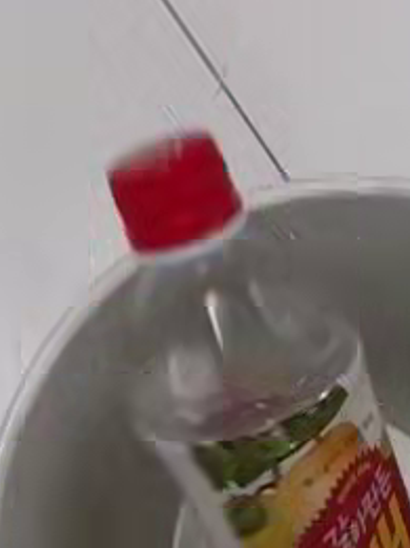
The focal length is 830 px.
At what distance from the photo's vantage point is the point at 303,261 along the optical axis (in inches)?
11.05

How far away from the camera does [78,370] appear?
24.8 centimetres

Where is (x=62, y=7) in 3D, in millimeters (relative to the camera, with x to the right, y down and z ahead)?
(-97, -182, 553)

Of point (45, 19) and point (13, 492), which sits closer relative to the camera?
point (13, 492)

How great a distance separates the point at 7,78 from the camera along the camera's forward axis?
536mm

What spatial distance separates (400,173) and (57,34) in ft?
0.795

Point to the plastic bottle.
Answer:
(287,494)

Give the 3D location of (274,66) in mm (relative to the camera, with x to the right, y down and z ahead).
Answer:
(44, -133, 527)

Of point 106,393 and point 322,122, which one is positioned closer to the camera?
point 106,393

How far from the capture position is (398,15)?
1.745 feet

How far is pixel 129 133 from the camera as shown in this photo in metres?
0.517

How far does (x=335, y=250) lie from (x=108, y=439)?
0.101m

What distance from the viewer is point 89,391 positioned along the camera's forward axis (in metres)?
0.261

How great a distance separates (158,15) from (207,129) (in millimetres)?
93

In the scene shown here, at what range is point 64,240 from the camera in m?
0.496

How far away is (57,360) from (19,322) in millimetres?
253

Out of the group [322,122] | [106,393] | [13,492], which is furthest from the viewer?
[322,122]

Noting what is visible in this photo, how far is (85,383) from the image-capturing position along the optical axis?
25.5cm
